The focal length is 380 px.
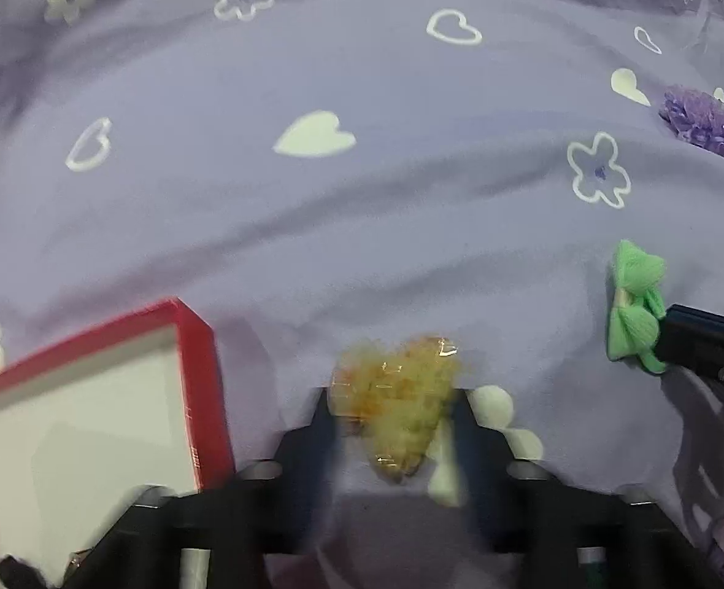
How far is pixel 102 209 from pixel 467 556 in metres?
0.22

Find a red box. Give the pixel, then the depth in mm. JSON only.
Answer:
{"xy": [84, 440], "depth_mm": 128}

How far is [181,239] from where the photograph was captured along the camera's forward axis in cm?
15.3

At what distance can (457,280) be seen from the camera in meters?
0.14

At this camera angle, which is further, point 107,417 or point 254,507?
point 107,417

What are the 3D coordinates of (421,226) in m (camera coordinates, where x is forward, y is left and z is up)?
(0.148, -0.023, 0.027)

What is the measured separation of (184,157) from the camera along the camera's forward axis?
0.545 feet

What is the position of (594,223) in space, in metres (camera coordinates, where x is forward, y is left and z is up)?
(0.146, -0.104, 0.033)

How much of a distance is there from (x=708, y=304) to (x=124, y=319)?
0.25 m

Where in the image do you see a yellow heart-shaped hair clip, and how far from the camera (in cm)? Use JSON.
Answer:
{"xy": [394, 405], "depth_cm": 10.8}

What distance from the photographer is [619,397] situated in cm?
11.6

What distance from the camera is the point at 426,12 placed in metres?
0.21

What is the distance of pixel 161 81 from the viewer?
0.18m

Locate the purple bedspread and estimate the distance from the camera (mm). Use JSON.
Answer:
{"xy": [348, 219], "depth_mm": 150}

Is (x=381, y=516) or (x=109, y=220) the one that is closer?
(x=381, y=516)

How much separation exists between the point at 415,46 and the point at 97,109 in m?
0.21

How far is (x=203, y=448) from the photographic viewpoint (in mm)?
102

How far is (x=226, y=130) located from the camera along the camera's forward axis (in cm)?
17.0

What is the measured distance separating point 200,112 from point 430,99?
123mm

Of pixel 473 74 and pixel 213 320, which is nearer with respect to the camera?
pixel 213 320
